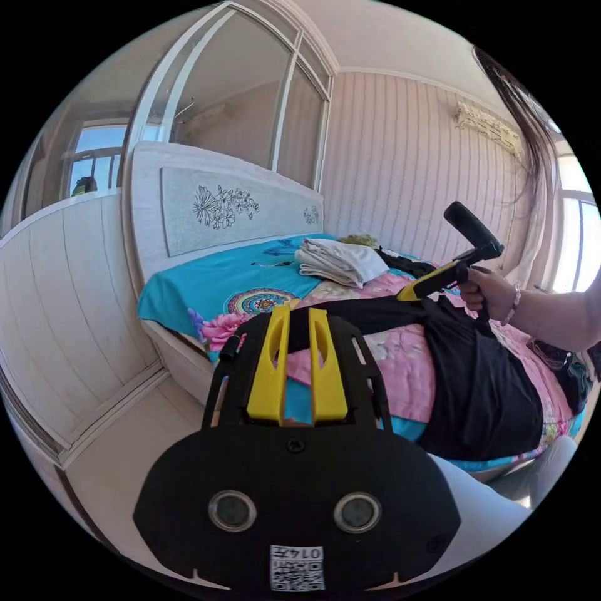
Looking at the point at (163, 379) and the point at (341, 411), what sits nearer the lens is the point at (341, 411).
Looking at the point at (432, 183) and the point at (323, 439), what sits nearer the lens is the point at (323, 439).
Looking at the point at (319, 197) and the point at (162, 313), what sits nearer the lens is the point at (162, 313).
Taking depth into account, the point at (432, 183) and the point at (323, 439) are 233.9 centimetres apart.
